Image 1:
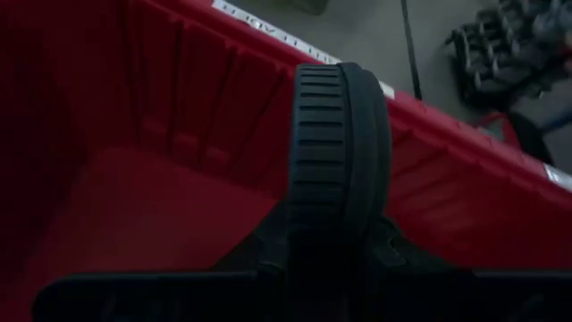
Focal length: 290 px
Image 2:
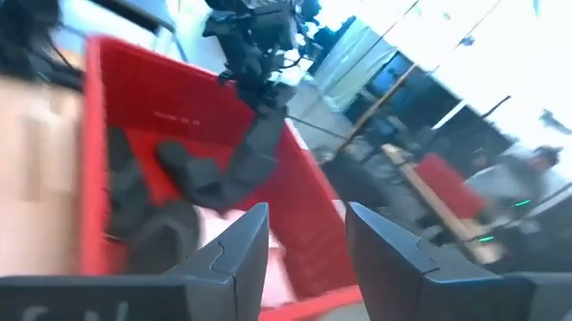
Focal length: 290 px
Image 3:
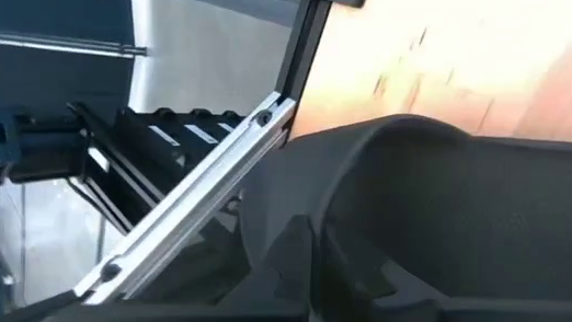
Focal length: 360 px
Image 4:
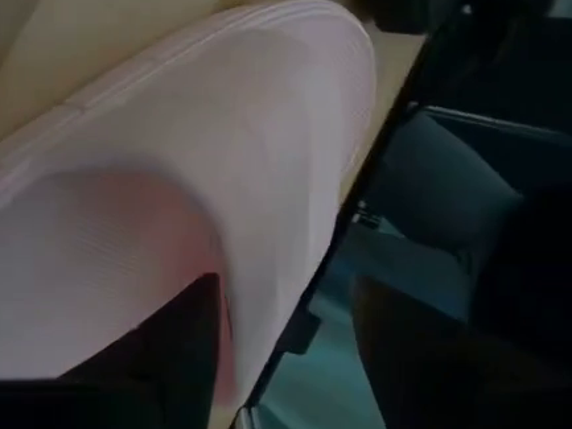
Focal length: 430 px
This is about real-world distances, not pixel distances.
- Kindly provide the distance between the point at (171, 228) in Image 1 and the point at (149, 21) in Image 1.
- 0.202 meters
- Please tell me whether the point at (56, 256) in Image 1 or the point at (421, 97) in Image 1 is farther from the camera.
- the point at (421, 97) in Image 1
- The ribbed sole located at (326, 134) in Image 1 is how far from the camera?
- 0.079 meters
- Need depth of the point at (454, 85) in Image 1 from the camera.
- 2.525 meters
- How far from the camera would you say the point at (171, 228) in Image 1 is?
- 0.297 meters
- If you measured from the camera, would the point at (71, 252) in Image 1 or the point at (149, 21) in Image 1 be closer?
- the point at (149, 21) in Image 1
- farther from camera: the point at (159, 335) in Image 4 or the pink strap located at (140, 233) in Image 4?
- the pink strap located at (140, 233) in Image 4
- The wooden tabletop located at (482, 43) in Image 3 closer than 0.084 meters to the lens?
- nope
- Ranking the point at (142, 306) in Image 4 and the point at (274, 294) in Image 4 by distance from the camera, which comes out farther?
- the point at (142, 306) in Image 4
